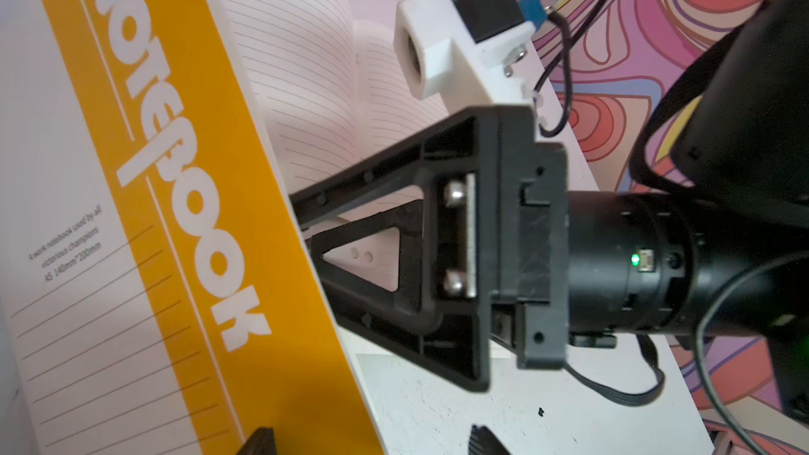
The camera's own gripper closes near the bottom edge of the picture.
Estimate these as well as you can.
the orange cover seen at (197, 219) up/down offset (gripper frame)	51 millimeters up
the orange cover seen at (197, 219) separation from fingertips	79 millimeters
